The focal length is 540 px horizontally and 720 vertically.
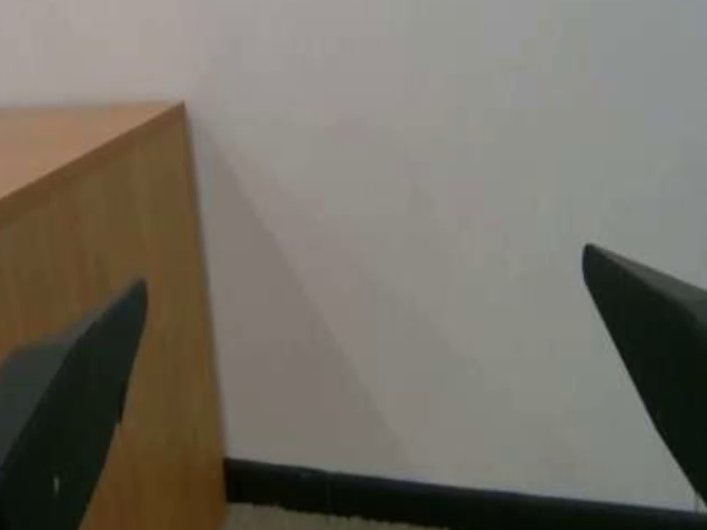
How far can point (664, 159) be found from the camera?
0.572m

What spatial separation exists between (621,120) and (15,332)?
1.889 ft

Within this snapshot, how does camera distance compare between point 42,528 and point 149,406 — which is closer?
point 42,528

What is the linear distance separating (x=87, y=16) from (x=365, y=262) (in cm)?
40.6

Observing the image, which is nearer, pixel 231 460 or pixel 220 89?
pixel 220 89

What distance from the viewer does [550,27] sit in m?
0.553

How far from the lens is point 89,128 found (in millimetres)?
541

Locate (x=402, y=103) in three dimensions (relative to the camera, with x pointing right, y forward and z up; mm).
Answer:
(54, 599, 134)

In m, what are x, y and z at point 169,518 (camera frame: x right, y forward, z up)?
(-0.212, 0.622, -0.218)

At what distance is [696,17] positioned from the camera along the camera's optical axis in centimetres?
52.9

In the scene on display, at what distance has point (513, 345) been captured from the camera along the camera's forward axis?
0.659 metres

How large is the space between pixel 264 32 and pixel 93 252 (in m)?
0.264

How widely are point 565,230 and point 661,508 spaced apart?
0.980 ft

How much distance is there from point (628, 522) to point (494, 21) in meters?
0.487

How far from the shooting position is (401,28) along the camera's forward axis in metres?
0.576

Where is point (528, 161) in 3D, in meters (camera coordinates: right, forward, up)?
(0.189, 0.595, 0.085)

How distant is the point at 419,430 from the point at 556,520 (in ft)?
0.624

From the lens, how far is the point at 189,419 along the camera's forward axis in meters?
0.662

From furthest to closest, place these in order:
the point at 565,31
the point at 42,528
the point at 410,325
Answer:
the point at 410,325 → the point at 565,31 → the point at 42,528

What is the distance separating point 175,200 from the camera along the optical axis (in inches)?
24.13

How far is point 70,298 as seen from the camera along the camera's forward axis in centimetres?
44.1

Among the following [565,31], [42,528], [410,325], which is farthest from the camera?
[410,325]
